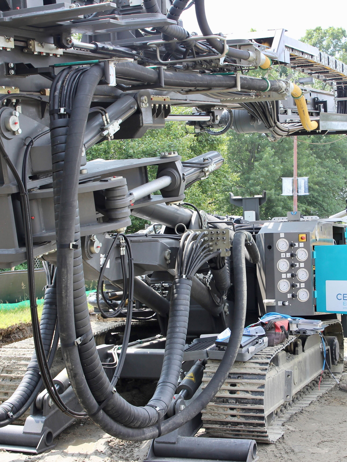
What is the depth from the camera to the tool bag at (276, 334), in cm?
634.4
